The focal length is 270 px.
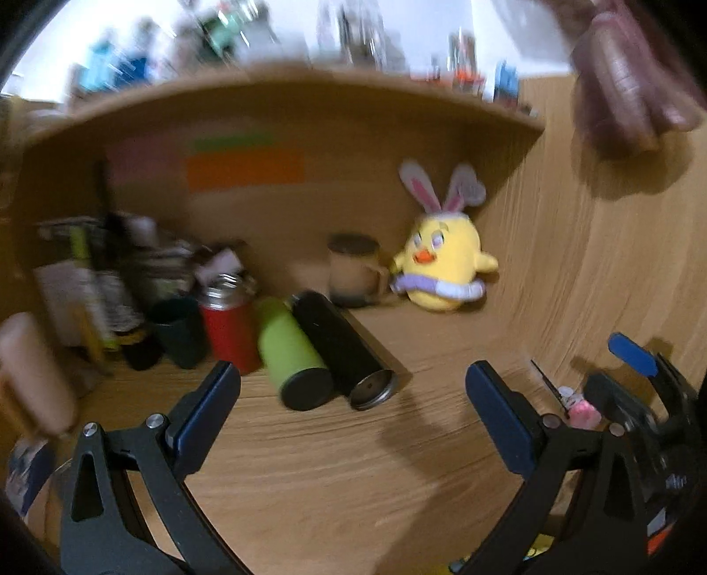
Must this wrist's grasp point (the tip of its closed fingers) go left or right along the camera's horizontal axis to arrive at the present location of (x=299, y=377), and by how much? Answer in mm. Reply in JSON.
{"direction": "left", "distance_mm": 53}

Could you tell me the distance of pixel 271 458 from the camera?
0.743 ft

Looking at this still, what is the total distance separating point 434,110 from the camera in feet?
1.042

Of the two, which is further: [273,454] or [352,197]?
[352,197]

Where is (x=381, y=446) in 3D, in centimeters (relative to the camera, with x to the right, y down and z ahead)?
(3.0, 16.6, 25.1)

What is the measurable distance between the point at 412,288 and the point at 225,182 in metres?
0.365

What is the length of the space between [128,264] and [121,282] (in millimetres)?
25

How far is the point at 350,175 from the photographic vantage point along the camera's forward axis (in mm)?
461

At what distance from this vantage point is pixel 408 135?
1.469 feet

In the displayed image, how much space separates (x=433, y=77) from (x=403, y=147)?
0.232 m

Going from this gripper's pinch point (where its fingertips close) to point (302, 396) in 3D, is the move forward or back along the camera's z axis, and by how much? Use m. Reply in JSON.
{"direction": "forward", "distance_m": 0.144}

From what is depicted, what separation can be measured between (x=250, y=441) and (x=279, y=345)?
0.383 ft

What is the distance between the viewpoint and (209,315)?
27.9 cm

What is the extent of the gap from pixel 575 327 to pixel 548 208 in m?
0.178

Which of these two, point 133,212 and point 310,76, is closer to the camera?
point 310,76

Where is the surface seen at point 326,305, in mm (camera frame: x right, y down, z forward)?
(-39, 26, 395)

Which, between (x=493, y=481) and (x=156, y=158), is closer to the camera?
(x=493, y=481)

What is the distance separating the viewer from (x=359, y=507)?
0.185 m

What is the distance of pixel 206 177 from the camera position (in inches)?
15.13

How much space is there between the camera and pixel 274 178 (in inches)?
16.75

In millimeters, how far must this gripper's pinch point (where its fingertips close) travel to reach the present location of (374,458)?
175

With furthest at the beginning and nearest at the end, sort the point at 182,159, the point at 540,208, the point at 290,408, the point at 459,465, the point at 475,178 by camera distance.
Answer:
1. the point at 475,178
2. the point at 182,159
3. the point at 540,208
4. the point at 290,408
5. the point at 459,465

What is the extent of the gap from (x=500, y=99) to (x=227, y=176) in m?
0.466

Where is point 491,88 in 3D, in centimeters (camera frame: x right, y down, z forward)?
(22.0, -31.8, 30.4)

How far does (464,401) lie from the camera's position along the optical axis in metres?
0.304

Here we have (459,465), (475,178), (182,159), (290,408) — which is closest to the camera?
(459,465)

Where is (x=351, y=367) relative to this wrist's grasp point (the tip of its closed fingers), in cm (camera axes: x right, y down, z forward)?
(-0.1, 5.1, 15.5)
